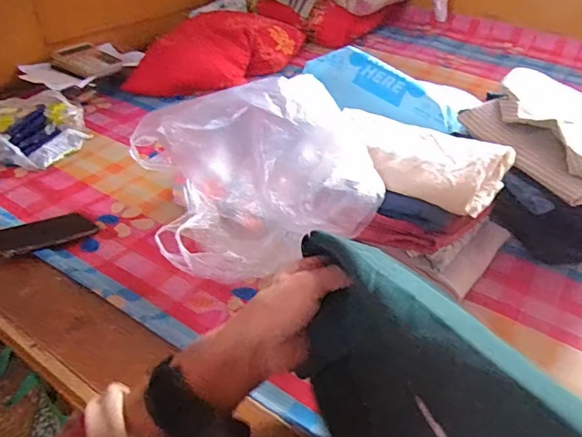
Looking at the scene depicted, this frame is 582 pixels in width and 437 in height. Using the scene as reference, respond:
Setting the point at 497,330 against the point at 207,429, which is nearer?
the point at 207,429

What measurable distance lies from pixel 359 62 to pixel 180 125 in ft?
1.66

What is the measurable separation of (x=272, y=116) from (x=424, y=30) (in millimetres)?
1476

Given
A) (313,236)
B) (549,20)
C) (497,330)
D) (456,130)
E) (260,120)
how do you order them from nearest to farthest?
(313,236) → (497,330) → (260,120) → (456,130) → (549,20)

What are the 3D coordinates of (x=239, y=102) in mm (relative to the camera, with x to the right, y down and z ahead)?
(-87, -196, 790)

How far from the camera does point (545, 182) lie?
81.5cm

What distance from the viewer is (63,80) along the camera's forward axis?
128.9cm

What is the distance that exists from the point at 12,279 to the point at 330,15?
141.0cm

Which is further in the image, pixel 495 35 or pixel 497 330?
pixel 495 35

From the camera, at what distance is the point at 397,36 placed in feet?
6.20

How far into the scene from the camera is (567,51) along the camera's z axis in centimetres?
175.8

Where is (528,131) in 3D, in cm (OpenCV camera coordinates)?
(44.5, -16.2, 87.1)

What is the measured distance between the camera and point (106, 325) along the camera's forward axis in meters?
0.67

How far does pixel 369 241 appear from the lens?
77.6cm

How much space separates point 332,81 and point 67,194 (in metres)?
0.65

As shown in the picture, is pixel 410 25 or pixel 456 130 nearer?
pixel 456 130

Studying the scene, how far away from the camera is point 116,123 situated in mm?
1211

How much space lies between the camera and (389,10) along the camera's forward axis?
2.00 m

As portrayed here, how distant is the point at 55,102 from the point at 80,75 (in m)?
0.34

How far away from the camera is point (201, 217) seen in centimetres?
78.7

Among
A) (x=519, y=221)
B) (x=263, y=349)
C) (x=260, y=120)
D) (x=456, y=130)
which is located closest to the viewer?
(x=263, y=349)

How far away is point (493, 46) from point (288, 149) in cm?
150.5

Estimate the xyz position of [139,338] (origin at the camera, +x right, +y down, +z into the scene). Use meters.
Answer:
(-0.211, 0.168, 0.649)
